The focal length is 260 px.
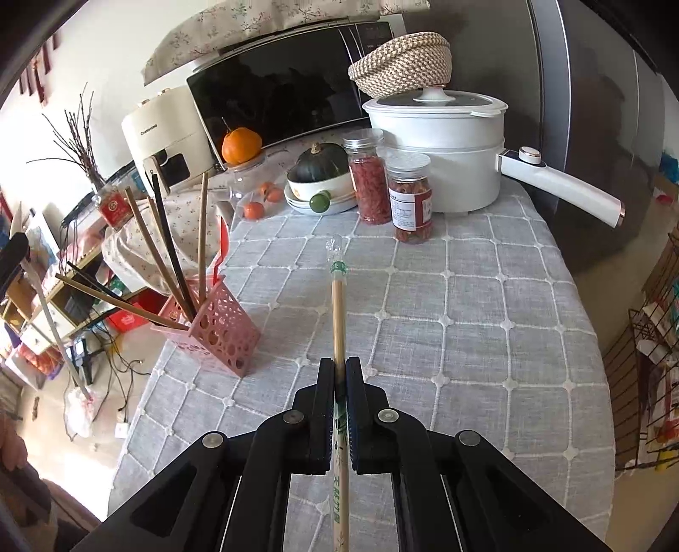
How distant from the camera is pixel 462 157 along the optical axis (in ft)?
0.95

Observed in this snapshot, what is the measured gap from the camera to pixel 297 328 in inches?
12.23

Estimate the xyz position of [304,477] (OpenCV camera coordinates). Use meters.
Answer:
(-0.033, 0.162, 0.195)

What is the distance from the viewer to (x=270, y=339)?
0.31 meters

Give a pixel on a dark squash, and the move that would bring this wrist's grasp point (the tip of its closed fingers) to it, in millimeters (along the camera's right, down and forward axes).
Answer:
(321, 164), offset (-36, -267, 276)

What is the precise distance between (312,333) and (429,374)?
13.9 cm

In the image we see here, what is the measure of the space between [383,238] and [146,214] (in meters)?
0.64

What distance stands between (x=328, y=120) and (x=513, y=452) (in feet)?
2.13

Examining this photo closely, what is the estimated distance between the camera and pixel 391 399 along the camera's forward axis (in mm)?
231

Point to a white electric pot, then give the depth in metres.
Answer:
[441, 149], 0.289 metres

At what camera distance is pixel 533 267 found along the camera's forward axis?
277 mm

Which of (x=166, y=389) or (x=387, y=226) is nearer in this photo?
(x=166, y=389)

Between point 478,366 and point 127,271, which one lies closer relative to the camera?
point 478,366

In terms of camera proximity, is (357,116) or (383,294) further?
(357,116)

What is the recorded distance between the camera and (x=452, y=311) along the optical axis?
275 millimetres

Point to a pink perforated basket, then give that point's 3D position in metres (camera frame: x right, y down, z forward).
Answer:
[221,336], at (-0.126, 0.039, 0.252)

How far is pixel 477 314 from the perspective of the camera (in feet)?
0.86

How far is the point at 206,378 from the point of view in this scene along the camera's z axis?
29.2cm

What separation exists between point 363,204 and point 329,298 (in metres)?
0.16

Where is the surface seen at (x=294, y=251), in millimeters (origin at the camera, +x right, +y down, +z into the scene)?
(-74, -76, 408)
